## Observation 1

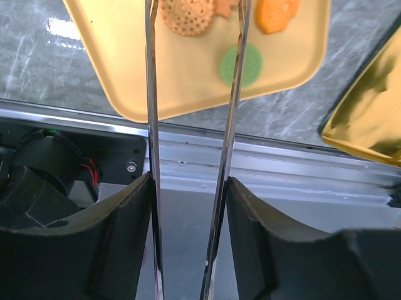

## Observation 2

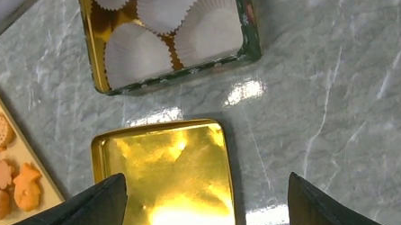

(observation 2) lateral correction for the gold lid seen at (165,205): Left.
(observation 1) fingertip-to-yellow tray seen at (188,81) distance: 13.7 centimeters.
